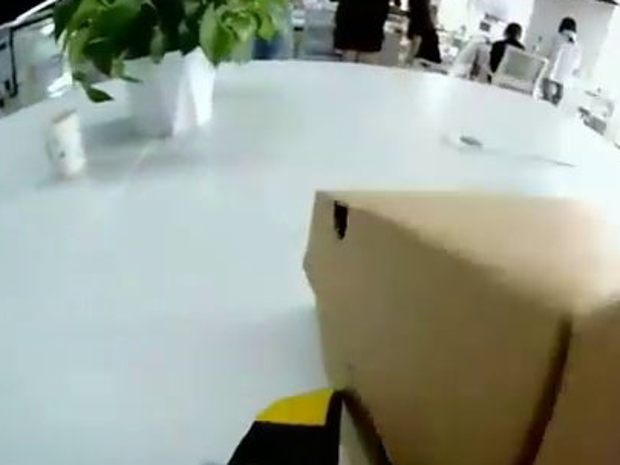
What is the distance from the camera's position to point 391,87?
69.2 cm

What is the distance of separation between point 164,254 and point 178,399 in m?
0.132

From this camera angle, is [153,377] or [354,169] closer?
[153,377]

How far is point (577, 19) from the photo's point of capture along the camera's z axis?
125.11 inches

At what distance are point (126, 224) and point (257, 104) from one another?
0.350 metres

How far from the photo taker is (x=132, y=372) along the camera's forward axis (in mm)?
179

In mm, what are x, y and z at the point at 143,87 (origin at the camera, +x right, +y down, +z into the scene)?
(-248, -204, 387)

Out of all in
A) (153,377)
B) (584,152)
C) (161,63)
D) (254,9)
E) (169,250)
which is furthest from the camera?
(584,152)

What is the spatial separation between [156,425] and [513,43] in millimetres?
3566

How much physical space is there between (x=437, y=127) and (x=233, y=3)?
0.393 metres

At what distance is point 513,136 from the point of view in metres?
0.520

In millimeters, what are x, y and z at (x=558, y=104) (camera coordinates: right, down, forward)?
(2804, -1582, 2755)

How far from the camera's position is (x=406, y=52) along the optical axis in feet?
8.106

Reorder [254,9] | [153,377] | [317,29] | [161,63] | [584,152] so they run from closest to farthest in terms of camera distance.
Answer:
[153,377] → [161,63] → [254,9] → [584,152] → [317,29]

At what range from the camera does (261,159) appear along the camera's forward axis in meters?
0.389

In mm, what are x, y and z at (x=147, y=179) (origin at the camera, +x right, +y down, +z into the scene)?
(-200, -64, 357)

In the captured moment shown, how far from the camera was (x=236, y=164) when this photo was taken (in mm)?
379

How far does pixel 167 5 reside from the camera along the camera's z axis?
295 mm

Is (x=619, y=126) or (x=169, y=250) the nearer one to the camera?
(x=169, y=250)

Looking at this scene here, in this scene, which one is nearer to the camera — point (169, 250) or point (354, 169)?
point (169, 250)

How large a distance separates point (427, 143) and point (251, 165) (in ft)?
0.855

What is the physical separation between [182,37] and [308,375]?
1.350 feet

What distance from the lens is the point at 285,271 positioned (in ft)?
0.823
